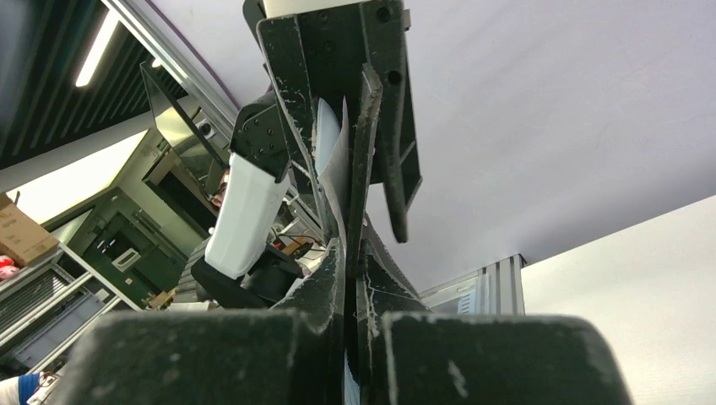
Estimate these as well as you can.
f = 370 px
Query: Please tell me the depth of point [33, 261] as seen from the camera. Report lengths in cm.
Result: 277.9
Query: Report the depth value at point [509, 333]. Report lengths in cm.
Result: 3.3
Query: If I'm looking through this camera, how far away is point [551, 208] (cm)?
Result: 63.3
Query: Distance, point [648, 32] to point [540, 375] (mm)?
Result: 616
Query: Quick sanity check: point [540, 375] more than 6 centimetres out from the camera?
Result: no
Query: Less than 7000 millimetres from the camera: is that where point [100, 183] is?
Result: yes
